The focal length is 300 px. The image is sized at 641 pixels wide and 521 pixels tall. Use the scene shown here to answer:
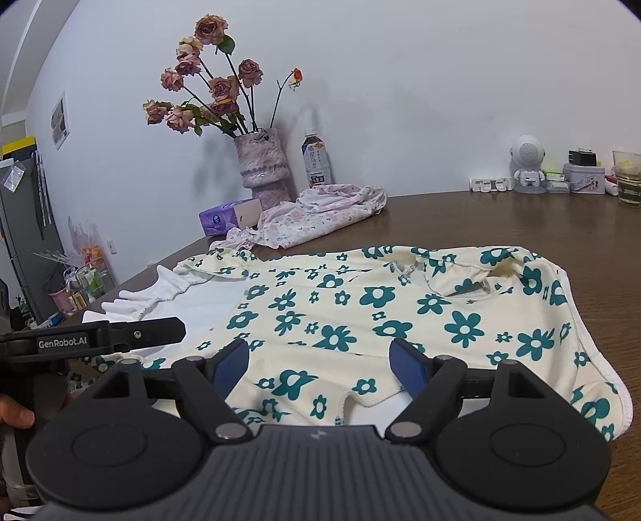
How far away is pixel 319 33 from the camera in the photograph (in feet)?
2.03

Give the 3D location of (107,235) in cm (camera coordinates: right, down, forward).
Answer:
(-126.1, -21.2, 144.8)

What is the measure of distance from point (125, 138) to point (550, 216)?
5.073ft

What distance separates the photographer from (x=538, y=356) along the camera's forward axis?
144 millimetres

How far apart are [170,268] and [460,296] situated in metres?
0.53

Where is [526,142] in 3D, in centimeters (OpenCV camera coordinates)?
(45.2, -28.2, 49.5)

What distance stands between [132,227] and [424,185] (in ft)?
4.42

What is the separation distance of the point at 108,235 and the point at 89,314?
145.6 centimetres

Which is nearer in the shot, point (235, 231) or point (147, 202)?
point (235, 231)

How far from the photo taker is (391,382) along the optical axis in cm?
16.8

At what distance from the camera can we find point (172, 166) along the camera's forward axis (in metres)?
1.02

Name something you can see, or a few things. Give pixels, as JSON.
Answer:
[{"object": "crumpled pink floral garment", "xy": [321, 216]}]

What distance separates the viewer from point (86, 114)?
44.71 inches

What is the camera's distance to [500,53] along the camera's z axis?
0.47 m

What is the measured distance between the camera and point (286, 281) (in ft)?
1.13

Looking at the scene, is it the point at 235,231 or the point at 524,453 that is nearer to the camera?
the point at 524,453

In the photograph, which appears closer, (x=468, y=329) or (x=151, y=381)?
(x=151, y=381)

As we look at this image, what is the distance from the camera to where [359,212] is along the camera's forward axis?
1.802 ft
